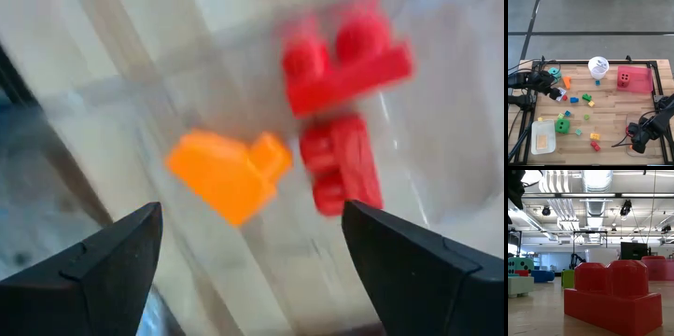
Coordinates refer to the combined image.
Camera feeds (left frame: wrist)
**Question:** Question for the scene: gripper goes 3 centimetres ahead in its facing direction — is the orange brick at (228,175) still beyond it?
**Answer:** Yes.

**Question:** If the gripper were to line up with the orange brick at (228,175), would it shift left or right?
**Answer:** Left.

